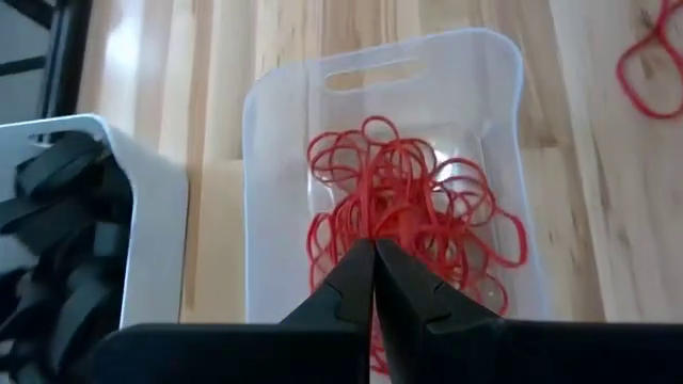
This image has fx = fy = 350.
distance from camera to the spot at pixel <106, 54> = 331 mm
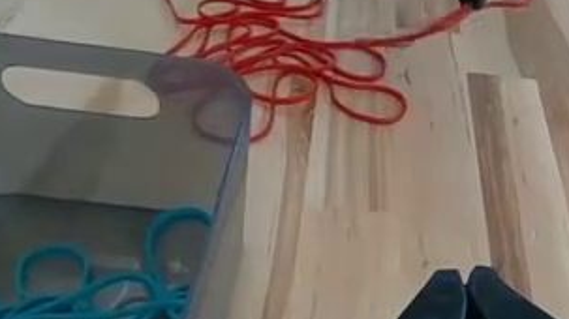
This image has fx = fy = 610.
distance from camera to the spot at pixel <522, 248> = 269 mm
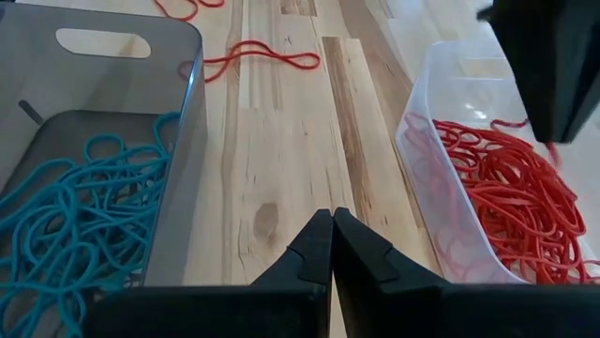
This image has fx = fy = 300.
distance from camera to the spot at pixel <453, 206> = 186 mm
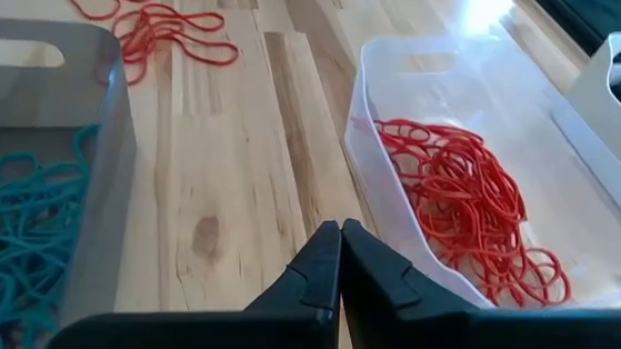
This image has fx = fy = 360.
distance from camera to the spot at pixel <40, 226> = 204 mm
